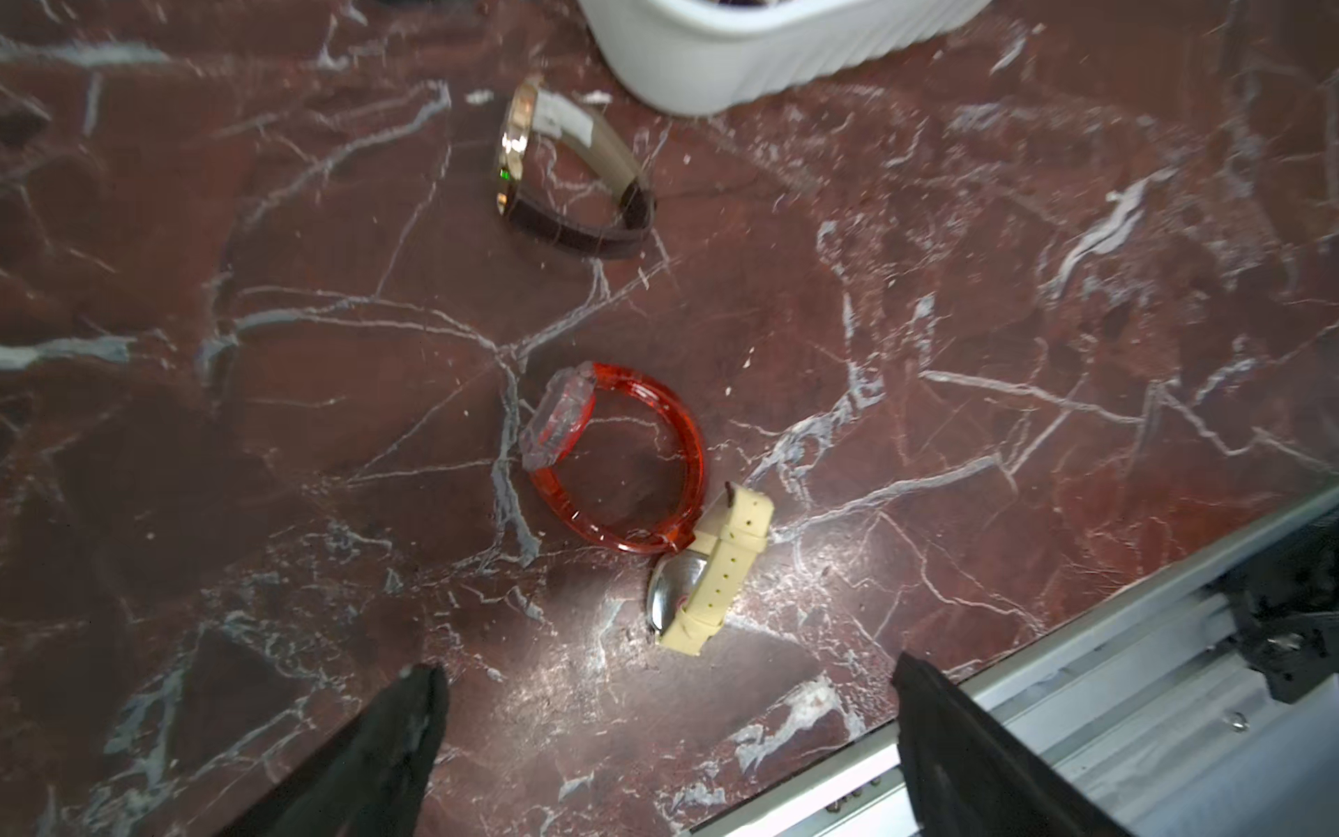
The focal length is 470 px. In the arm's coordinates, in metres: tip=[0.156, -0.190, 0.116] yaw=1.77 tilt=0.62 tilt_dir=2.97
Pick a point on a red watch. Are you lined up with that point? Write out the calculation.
Red watch: pixel (616, 457)
Spot straight below the gripper: (606, 570)
Gap right in the picture ≈ 0.004 m
Gap up in the picture ≈ 0.044 m
Picture right, in the arm's axes = (cos(yaw), sin(yaw)) = (cos(1.77), sin(1.77)) = (-0.198, 0.980)
Picture up, in the arm's axes = (-sin(yaw), cos(yaw)) = (-0.980, -0.198)
Move = gap right × picture right + gap up × picture up = 0.004 × (-0.198, 0.980) + 0.044 × (-0.980, -0.198) = (-0.044, -0.005) m
New position = tip + move = (0.156, -0.190) + (-0.044, -0.005) = (0.112, -0.195) m
Length of the move = √((-0.044)² + (-0.005)²) = 0.044 m
Lined up (within 0.02 m)? 0.044 ≥ 0.02, so no
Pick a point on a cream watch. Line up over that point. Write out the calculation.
Cream watch: pixel (713, 572)
Spot straight below the gripper: (606, 570)
Gap right in the picture ≈ 0.034 m
Gap up in the picture ≈ 0.005 m
Picture right, in the arm's axes = (cos(yaw), sin(yaw)) = (cos(1.77), sin(1.77)) = (-0.198, 0.980)
Picture up, in the arm's axes = (-sin(yaw), cos(yaw)) = (-0.980, -0.198)
Move = gap right × picture right + gap up × picture up = 0.034 × (-0.198, 0.980) + 0.005 × (-0.980, -0.198) = (-0.012, 0.032) m
New position = tip + move = (0.156, -0.190) + (-0.012, 0.032) = (0.144, -0.158) m
Length of the move = √((-0.012)² + 0.032²) = 0.034 m
Lined up to begin with (within 0.02 m)? 0.034 ≥ 0.02, so no
